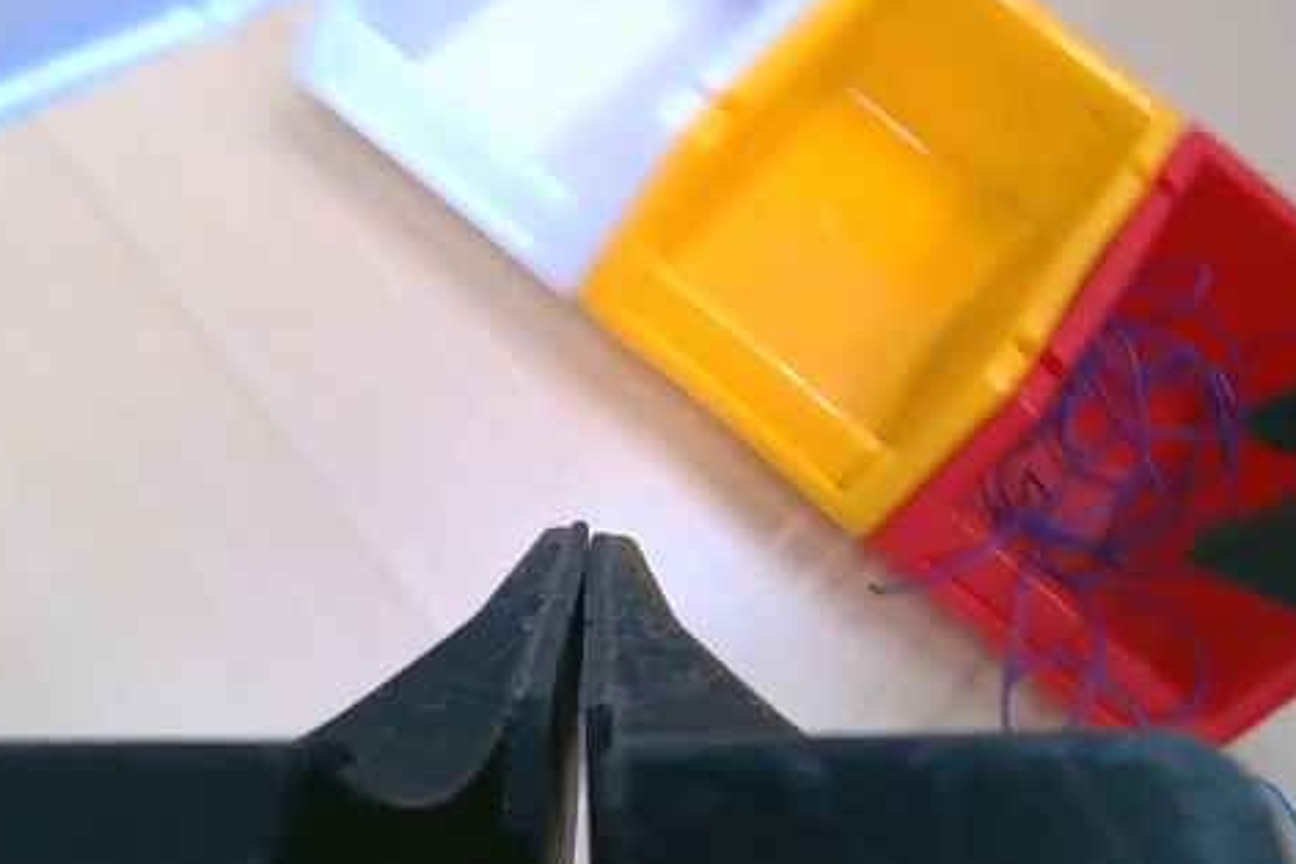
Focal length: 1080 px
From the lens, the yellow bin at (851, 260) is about 402 millimeters away.
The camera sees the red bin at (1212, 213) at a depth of 365 millimeters.
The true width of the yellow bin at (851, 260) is 118 millimeters.
